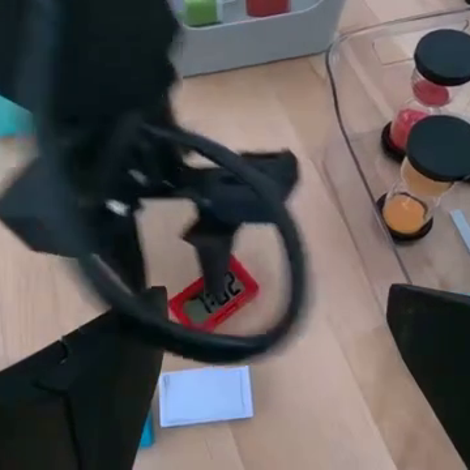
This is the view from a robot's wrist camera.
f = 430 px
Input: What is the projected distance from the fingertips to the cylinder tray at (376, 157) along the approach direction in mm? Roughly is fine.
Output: approximately 279 mm
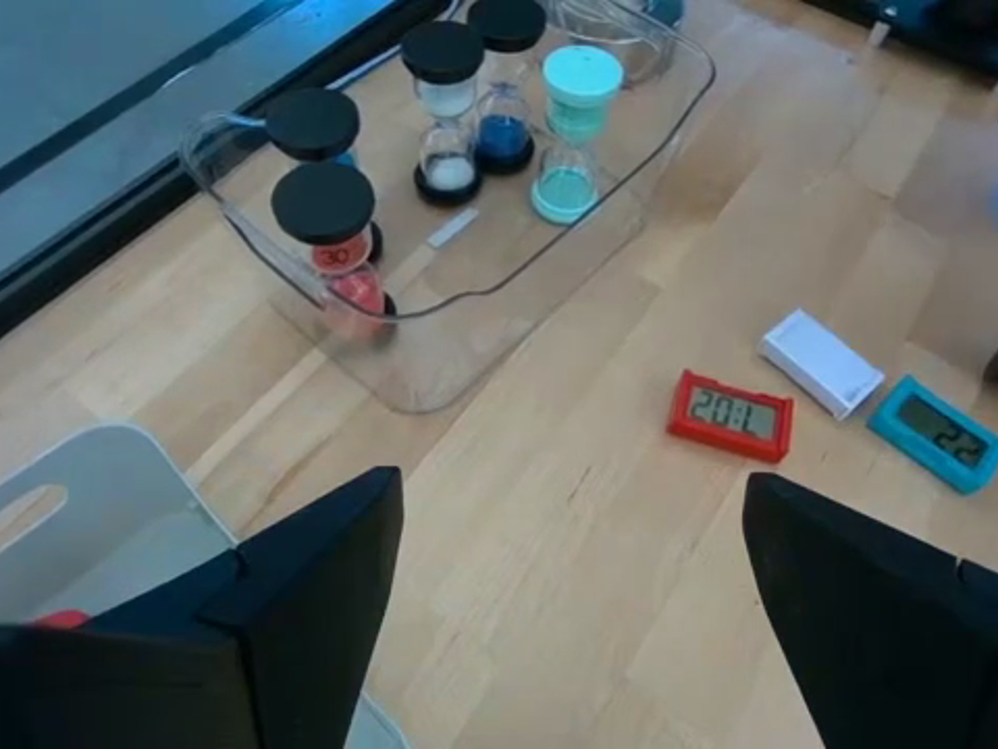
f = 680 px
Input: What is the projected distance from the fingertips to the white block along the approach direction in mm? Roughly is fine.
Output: approximately 265 mm
